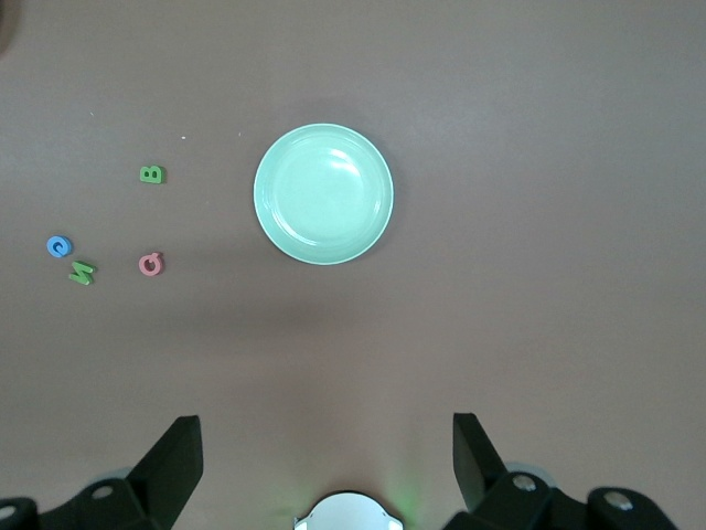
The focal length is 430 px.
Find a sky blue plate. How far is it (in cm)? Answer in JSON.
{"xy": [324, 193], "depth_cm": 62.4}
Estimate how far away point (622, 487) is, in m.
0.722
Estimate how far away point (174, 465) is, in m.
0.126
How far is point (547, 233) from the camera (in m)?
0.635
